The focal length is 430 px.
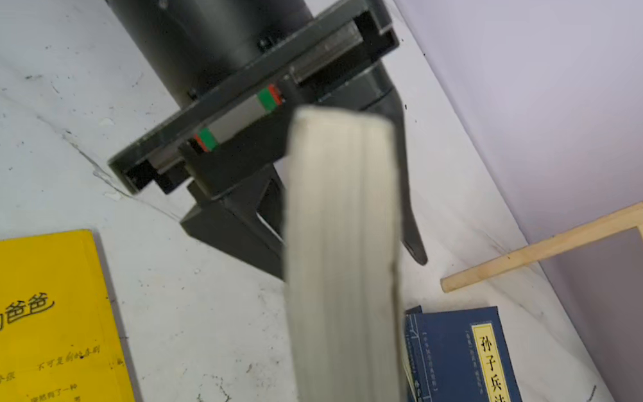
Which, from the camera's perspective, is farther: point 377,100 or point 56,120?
point 56,120

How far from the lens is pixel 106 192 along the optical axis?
0.323 m

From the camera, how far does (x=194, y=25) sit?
136mm

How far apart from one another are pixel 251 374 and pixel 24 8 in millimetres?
301

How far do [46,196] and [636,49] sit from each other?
1.827ft

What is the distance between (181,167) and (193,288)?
0.189 metres

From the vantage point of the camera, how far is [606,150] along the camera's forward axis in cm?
49.4

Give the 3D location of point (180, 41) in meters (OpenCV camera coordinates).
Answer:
(-0.042, -0.045, 0.139)

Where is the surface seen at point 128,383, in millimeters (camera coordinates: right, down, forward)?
(-119, 107, 275)

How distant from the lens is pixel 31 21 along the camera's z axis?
34.5 centimetres

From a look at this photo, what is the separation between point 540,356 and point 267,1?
0.511 m

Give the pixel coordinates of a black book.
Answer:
(350, 328)

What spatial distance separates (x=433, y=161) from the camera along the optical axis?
52.4 centimetres

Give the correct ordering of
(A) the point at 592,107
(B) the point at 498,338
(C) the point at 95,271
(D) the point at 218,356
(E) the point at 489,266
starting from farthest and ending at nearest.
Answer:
(A) the point at 592,107
(B) the point at 498,338
(E) the point at 489,266
(D) the point at 218,356
(C) the point at 95,271

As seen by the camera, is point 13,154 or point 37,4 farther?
point 37,4

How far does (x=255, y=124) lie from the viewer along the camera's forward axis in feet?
0.453

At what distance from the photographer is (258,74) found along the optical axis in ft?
0.428

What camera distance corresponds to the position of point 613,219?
0.304m
